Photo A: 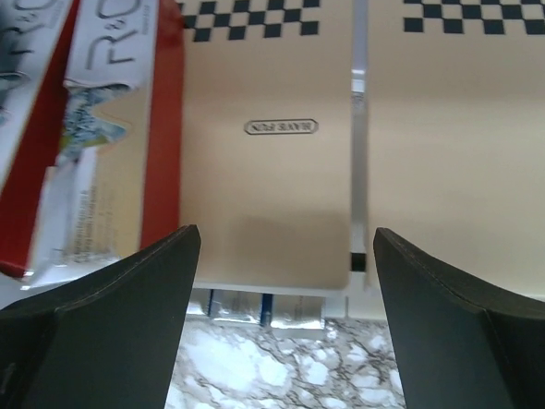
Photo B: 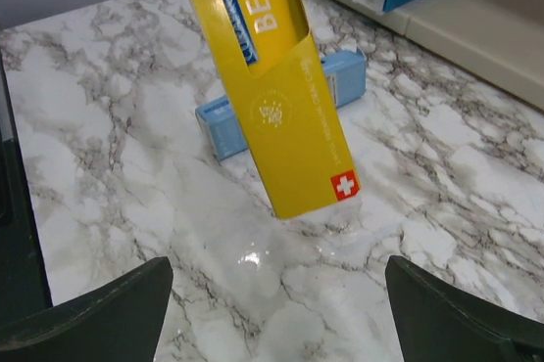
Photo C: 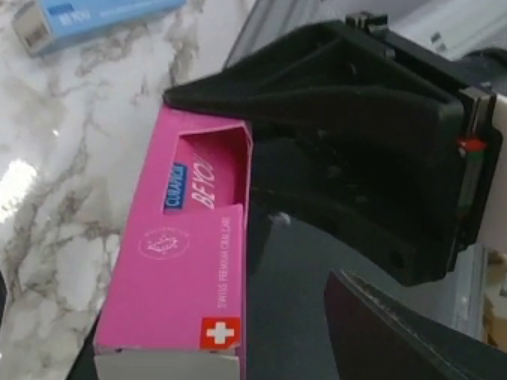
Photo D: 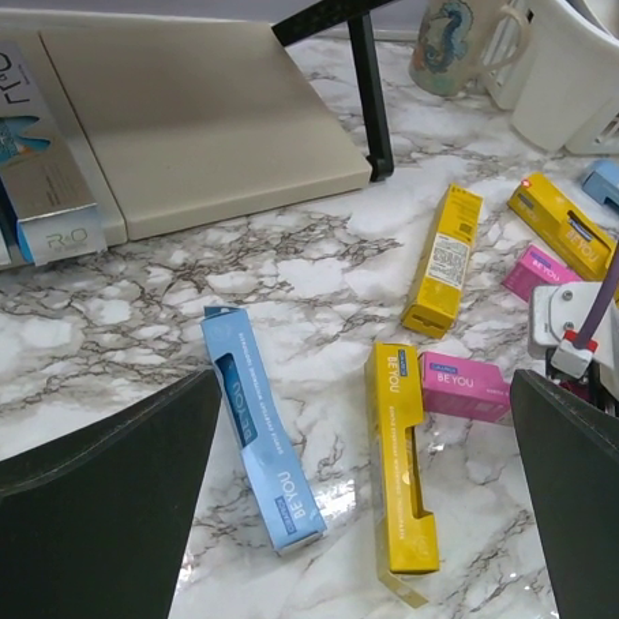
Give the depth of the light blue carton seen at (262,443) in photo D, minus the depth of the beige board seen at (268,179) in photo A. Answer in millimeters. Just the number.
138
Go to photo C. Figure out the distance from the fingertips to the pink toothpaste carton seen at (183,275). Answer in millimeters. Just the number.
13
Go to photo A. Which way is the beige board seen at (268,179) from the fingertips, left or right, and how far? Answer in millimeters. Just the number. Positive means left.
9
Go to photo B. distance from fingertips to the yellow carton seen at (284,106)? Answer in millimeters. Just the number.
61
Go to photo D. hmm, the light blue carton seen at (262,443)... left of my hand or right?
left
